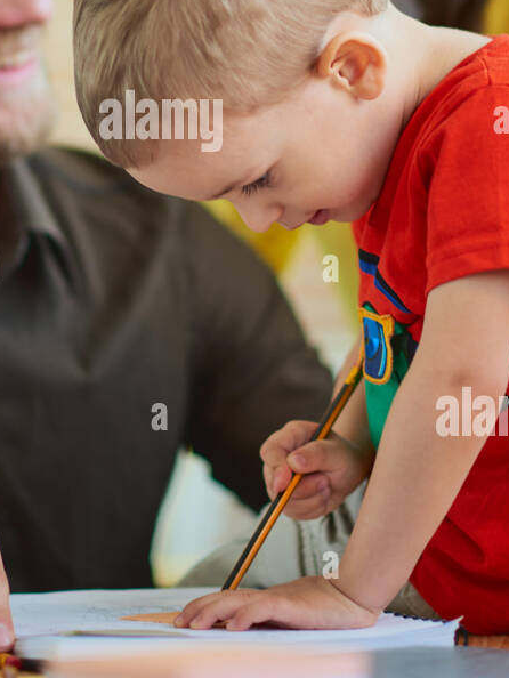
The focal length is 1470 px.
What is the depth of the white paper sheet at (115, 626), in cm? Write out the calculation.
Edges: (16, 635), (458, 623)
Physical span: about 26.7 cm
Span in pixels = sqrt((458 - 16)^2 + (635 - 623)^2) = 442 px
Depth = focal length * physical span / span in pixels = 1470 * 26.7 / 442 = 88.8 cm
